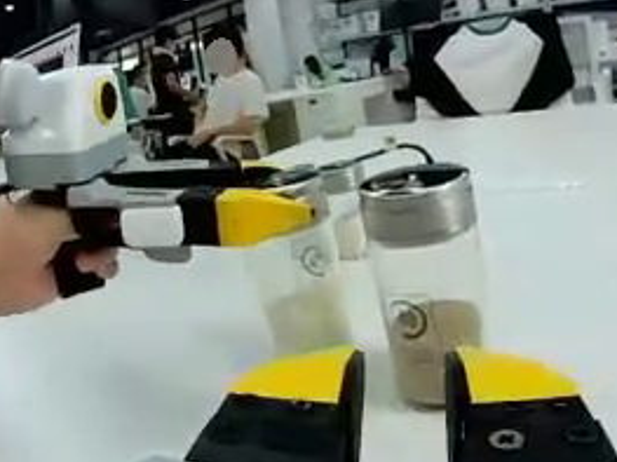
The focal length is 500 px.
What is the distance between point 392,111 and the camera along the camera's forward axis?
13.565ft

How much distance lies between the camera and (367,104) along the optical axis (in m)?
3.885

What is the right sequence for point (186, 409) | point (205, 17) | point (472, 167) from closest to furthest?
point (186, 409)
point (472, 167)
point (205, 17)

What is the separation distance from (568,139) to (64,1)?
6.825ft

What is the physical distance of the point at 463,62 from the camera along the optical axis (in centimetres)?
130.8

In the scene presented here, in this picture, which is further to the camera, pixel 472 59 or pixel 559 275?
pixel 472 59

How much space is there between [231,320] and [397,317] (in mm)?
198

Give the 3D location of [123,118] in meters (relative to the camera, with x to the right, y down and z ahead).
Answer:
(-0.119, -0.065, 0.292)

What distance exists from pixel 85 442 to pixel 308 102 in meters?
3.526

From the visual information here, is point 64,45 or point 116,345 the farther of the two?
point 64,45

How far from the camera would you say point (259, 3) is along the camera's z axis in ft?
17.353

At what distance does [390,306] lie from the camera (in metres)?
0.236

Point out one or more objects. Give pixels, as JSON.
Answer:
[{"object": "glass bottle", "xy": [296, 282]}]

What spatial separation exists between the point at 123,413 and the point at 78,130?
6.96 inches

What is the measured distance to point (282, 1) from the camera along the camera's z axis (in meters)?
5.432

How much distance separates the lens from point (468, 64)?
51.26 inches

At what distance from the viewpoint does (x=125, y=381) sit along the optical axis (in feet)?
1.088

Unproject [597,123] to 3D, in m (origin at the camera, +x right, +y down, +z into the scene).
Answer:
(0.537, -0.188, 0.795)
